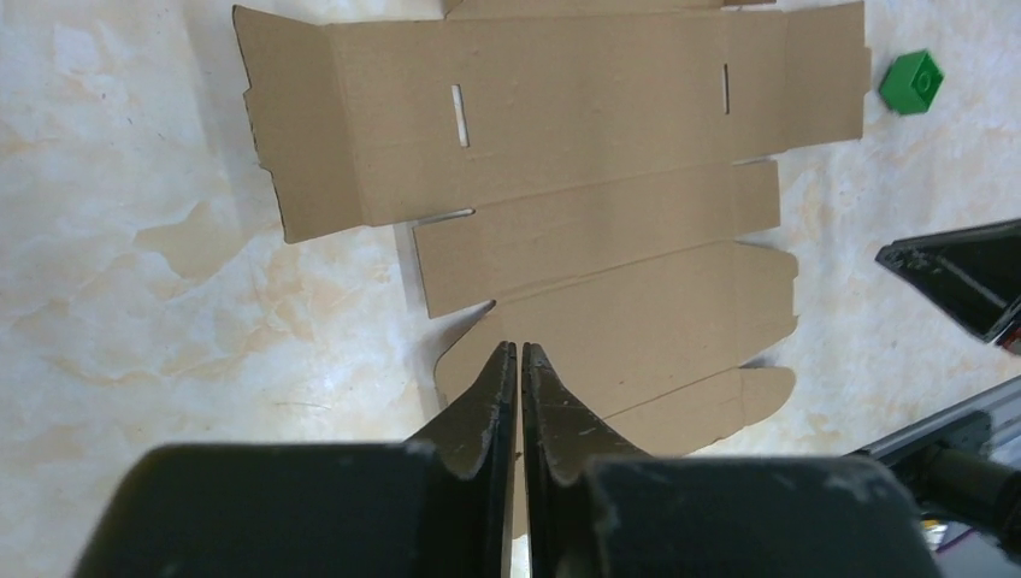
**Swinging the camera left or right: which one points it more away from the green cube at [913, 81]?
(A) left
(B) right**
(A) left

**Which half of the picture would contain the green cube at [913, 81], left or right, after a flip that keeps the left and right edges where they are?
(A) right
(B) left**
(A) right

